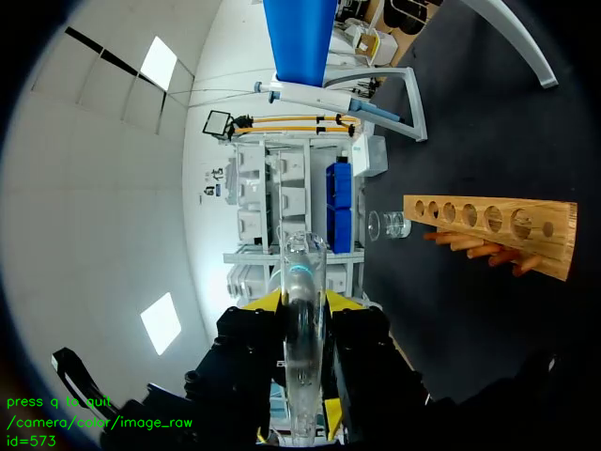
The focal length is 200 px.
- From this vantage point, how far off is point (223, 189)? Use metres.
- 2.34 m.
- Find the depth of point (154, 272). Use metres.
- 1.70 m.
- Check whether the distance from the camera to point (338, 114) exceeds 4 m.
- No.
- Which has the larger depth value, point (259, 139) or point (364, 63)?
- Point (364, 63).
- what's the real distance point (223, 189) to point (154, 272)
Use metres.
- 1.35 m.
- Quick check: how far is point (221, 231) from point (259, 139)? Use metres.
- 1.30 m.
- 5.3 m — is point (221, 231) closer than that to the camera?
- Yes.
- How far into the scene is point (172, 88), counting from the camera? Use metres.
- 1.73 m.
